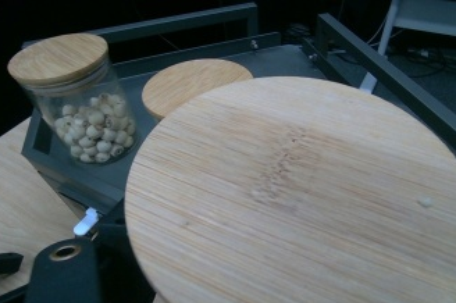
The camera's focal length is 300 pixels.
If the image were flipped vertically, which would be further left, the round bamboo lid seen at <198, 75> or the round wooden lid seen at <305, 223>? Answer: The round bamboo lid
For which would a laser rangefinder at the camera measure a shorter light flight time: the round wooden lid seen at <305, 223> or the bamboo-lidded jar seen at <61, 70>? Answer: The round wooden lid
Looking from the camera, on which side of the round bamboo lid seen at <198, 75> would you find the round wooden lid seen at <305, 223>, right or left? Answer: Right
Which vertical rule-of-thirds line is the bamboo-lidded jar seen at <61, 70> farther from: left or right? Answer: Right
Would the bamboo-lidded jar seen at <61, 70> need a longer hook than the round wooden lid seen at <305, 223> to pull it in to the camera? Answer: Yes
